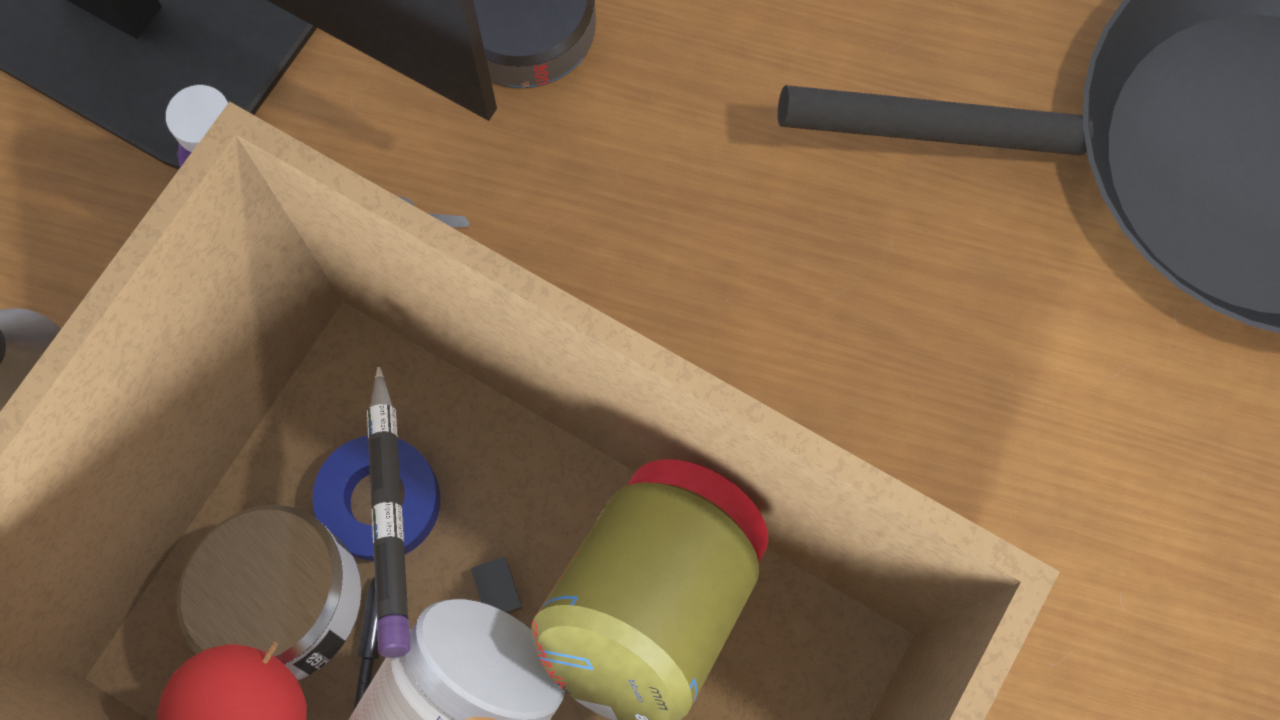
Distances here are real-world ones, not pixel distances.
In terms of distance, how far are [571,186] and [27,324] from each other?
0.301 meters

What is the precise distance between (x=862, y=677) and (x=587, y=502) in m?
0.170

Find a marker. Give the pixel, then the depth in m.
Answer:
(387, 525), 0.627 m

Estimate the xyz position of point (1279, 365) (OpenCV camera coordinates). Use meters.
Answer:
(0.352, 0.003, 0.783)

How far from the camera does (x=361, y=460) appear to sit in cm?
74.7

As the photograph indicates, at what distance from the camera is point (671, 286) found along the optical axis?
0.797 meters

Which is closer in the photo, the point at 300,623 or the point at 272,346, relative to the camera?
the point at 300,623

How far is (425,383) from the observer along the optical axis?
2.554 feet

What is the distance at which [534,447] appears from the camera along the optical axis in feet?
2.521

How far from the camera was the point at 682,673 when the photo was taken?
0.575 metres

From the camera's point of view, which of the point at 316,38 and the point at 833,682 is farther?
the point at 316,38

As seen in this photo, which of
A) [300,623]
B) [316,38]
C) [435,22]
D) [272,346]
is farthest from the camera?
[316,38]

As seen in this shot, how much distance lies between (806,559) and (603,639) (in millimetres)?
177

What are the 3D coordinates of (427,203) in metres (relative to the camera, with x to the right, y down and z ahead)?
(-0.121, -0.089, 0.811)

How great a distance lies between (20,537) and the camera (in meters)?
0.594

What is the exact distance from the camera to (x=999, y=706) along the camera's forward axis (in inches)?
28.86

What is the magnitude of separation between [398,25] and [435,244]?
148mm

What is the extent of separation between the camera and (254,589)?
0.689 m
